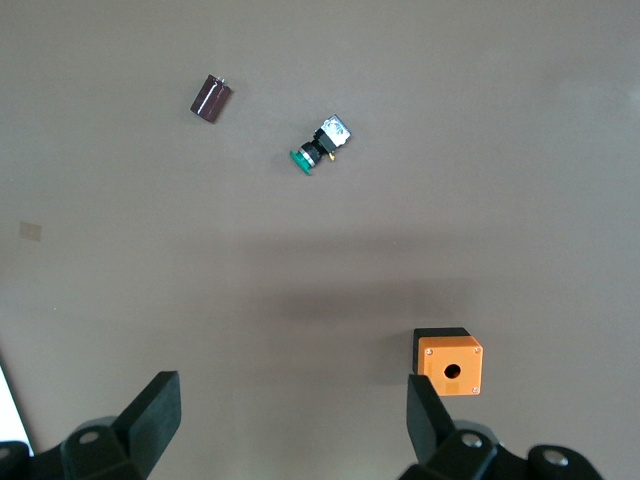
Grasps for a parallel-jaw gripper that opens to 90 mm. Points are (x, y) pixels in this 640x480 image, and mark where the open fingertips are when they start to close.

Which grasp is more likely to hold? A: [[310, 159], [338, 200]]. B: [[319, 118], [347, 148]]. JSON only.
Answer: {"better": "B", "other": "finger_hits_object"}

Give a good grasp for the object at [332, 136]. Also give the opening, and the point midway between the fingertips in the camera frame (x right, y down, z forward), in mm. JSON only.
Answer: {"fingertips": [[307, 129], [338, 165]], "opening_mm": 62, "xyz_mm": [0, -124, 509]}

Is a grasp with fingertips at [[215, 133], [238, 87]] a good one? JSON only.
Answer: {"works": false, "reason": "slips"}

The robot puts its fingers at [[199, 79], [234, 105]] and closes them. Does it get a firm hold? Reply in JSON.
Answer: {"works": true}

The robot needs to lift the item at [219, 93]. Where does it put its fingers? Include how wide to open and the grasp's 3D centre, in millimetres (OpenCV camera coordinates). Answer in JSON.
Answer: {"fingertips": [[195, 89], [230, 111]], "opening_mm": 52, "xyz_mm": [-142, -183, 499]}

